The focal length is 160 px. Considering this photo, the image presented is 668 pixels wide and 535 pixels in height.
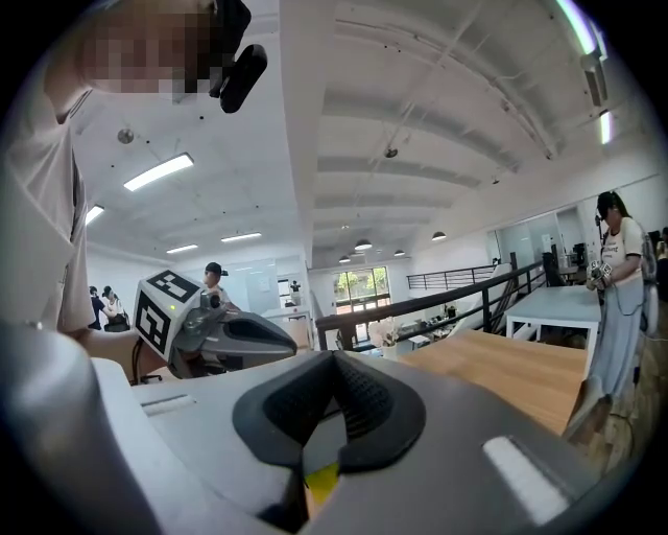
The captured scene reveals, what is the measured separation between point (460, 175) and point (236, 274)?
8.093m

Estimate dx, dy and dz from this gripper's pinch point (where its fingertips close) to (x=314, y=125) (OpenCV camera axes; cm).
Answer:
(-11.5, -93.6, 66.3)

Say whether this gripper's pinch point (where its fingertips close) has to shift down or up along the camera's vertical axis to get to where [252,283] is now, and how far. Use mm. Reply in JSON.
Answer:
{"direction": "down", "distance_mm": 449}

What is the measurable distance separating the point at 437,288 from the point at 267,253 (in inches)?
298.51

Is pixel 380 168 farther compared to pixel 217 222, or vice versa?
pixel 217 222

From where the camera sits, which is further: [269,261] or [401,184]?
[269,261]

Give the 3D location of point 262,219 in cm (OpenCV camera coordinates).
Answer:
(-243.2, -167.2, 493.0)

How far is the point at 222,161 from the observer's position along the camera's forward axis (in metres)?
2.312

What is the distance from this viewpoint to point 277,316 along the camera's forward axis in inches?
110.50

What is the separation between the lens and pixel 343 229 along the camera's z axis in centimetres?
636.3

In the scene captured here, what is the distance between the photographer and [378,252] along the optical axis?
26.159ft

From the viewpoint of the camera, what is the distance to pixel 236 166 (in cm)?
255.9

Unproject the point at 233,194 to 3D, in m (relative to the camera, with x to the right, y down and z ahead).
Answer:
(-2.599, -1.915, 3.426)

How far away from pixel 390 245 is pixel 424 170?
195.47 inches

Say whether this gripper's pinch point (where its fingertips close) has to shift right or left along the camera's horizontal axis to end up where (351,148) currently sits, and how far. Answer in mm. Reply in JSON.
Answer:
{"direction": "right", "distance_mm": 344}

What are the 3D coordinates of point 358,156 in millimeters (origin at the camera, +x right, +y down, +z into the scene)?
(518, -2452, 2971)

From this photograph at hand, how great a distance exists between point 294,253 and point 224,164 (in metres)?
3.627

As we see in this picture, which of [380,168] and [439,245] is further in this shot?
[439,245]

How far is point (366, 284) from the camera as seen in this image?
7.872m

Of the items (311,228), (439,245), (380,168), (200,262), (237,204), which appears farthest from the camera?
(439,245)

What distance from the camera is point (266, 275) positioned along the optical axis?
531.7cm

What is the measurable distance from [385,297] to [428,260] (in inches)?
112.23

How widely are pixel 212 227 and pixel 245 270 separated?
6.288 feet

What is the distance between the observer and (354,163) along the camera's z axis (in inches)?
125.53

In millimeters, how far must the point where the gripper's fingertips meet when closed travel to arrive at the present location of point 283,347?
103

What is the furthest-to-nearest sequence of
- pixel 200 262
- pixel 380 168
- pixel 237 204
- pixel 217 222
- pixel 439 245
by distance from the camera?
1. pixel 439 245
2. pixel 200 262
3. pixel 217 222
4. pixel 237 204
5. pixel 380 168

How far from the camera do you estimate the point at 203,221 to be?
4181 millimetres
